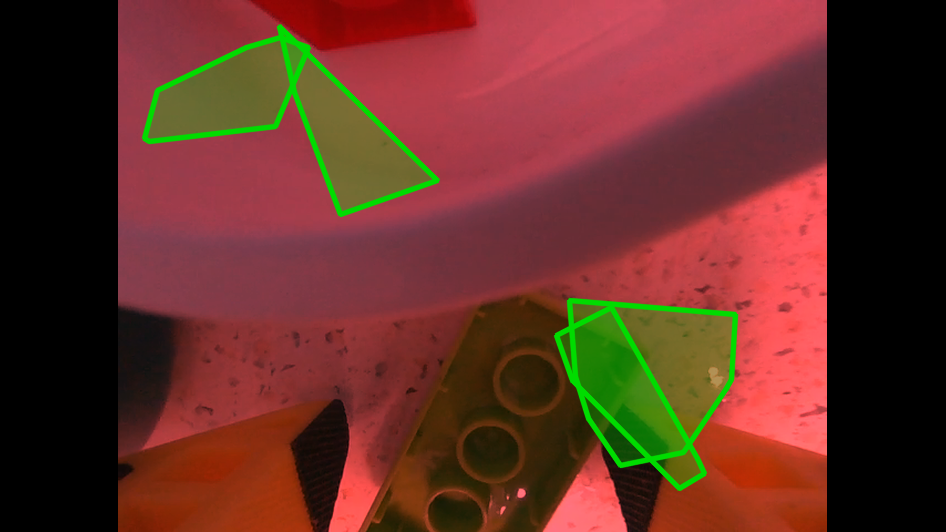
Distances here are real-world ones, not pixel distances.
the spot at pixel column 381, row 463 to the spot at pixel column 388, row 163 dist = 6.8 cm.
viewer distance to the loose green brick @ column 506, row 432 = 8.6 cm.
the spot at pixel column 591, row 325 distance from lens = 7.6 cm.
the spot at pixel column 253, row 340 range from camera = 9.8 cm.
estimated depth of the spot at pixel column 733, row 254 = 8.3 cm.
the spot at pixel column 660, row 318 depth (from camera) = 8.6 cm.
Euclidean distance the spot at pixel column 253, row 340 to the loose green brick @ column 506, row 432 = 6.0 cm.
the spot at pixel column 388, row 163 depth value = 7.9 cm.
